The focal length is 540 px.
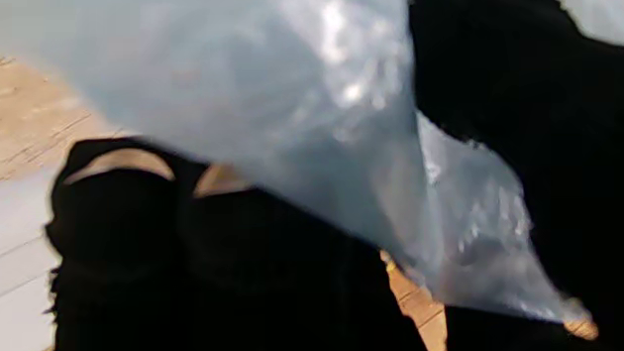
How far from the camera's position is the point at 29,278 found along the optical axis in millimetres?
438

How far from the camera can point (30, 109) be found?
0.964 ft

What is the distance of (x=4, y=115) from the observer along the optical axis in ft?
0.932

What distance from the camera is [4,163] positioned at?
0.360 meters

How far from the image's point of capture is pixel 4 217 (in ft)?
1.427

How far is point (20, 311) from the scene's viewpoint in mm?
434

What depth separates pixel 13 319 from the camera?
432 millimetres

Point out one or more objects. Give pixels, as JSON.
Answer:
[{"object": "film", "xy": [282, 1]}]

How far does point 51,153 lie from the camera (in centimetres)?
38.5
